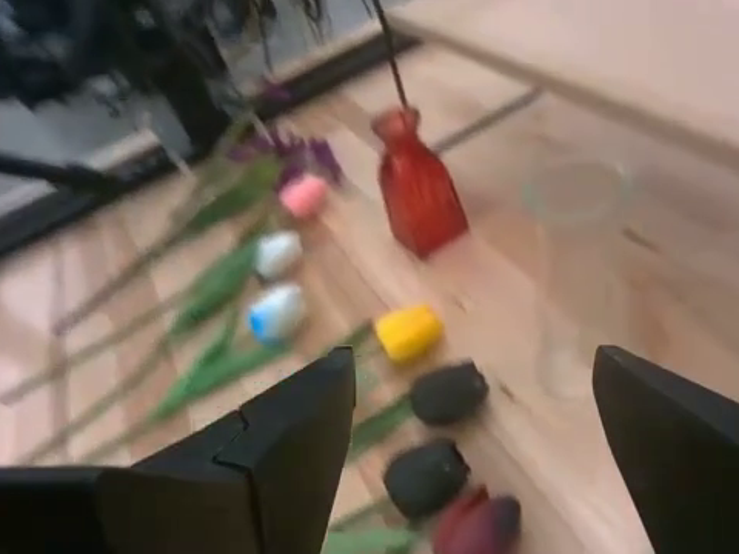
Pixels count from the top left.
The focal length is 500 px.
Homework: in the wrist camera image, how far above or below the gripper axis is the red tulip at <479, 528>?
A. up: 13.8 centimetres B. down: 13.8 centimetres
B.
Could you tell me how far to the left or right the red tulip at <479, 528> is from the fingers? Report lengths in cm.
Right: 1.4 centimetres.
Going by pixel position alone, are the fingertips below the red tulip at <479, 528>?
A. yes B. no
B.
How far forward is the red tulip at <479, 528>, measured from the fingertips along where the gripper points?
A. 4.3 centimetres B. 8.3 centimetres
B.
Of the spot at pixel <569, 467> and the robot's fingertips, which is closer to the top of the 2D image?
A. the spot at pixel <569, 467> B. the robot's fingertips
B.
